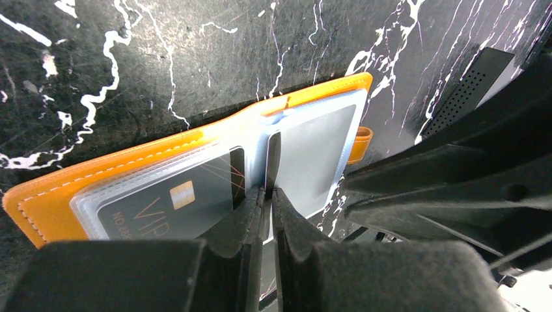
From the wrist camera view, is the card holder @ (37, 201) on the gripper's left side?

Yes.

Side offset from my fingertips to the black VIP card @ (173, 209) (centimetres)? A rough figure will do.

3 cm left to line up with the black VIP card @ (173, 209).

